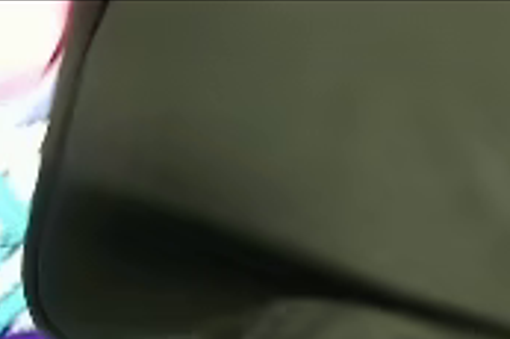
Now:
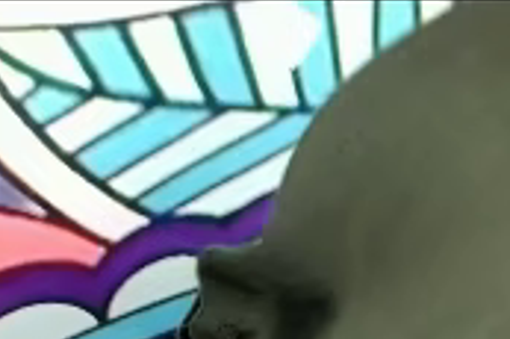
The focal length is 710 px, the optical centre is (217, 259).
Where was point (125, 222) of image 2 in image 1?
out of view
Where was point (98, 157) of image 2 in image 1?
out of view
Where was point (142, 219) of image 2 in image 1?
out of view
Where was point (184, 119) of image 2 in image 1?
out of view
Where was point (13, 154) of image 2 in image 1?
out of view
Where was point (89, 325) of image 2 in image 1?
out of view
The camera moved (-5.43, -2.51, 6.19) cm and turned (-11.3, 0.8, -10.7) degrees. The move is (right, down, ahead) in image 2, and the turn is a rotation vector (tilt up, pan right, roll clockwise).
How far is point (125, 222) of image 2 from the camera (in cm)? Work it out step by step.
In image 1: out of view, so can't triangulate
Depth by eye ≈ 14.2 cm
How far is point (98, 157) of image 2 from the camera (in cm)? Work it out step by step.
In image 1: out of view, so can't triangulate
Depth by eye ≈ 12.7 cm
